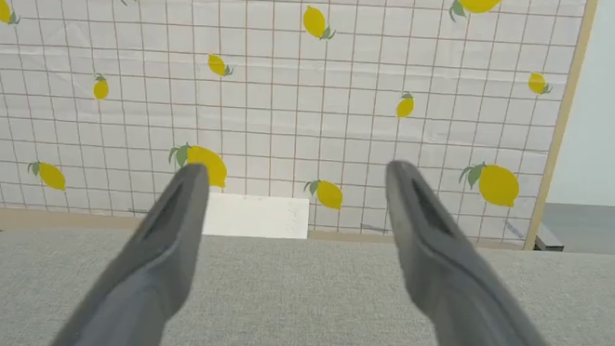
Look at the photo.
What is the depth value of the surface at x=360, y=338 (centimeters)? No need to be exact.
31
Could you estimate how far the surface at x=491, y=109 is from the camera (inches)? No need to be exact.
34
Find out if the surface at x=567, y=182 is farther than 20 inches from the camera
yep
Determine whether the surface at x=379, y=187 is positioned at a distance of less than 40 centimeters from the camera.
nope
